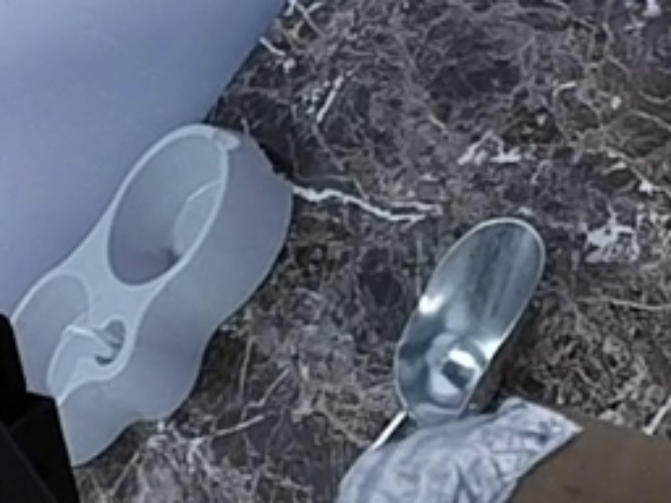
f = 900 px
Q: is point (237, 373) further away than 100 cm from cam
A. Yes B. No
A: B.
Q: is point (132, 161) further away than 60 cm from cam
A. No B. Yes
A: B.
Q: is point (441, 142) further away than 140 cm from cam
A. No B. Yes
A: A.
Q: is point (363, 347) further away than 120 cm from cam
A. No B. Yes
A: A.
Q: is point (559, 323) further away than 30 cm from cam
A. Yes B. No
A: A.
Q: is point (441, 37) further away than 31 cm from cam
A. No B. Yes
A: B.
